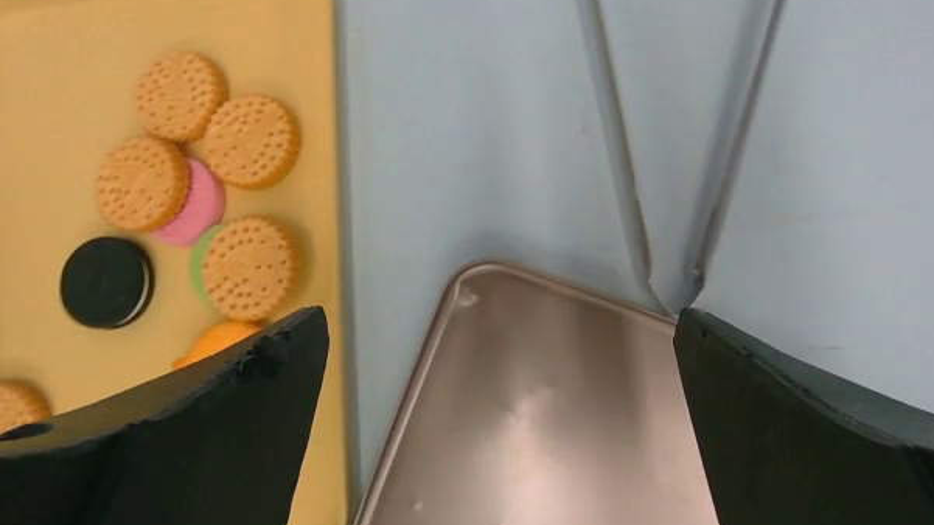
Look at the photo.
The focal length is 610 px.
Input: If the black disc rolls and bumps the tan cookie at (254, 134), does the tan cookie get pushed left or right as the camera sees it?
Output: Right
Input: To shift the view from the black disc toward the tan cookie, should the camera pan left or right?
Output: Right
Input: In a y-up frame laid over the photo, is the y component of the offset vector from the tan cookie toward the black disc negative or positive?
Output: Negative
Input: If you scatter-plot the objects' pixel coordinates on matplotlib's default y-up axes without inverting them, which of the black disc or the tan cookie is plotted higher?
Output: The black disc
